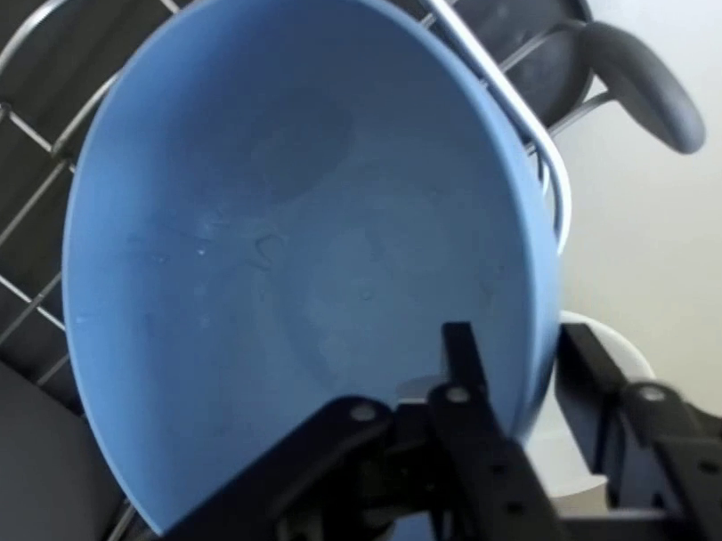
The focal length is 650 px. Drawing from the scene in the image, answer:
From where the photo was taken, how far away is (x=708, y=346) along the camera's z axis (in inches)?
13.28

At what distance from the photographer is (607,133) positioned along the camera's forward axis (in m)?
0.29

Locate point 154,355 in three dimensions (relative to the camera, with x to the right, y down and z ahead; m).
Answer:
(-0.075, 0.031, 0.243)

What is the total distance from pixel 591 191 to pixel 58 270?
26.4cm

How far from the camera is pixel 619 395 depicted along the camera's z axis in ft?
0.41

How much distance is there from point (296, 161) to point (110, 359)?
0.10 meters

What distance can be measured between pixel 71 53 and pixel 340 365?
0.17m

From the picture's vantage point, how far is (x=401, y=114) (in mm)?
206

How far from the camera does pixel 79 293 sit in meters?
0.23

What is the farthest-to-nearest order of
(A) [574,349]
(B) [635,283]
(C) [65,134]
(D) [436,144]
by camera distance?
(B) [635,283]
(C) [65,134]
(D) [436,144]
(A) [574,349]

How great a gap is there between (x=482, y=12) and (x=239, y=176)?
0.11 m

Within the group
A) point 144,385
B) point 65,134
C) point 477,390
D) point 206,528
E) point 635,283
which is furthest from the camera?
point 635,283

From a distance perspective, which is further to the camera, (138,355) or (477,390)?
(138,355)

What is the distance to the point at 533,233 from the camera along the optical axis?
14.6 centimetres

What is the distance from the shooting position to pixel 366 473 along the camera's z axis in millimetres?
114

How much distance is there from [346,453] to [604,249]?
251 millimetres

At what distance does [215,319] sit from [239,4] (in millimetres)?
117

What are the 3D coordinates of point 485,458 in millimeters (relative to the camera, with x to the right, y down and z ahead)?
(19, 29, 97)

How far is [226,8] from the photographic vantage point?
0.19m

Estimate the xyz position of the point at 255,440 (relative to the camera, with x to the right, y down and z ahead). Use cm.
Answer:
(-3.9, 6.3, 24.0)

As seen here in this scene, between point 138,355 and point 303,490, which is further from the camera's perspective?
point 138,355

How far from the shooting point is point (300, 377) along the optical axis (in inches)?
9.81

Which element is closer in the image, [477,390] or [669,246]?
[477,390]
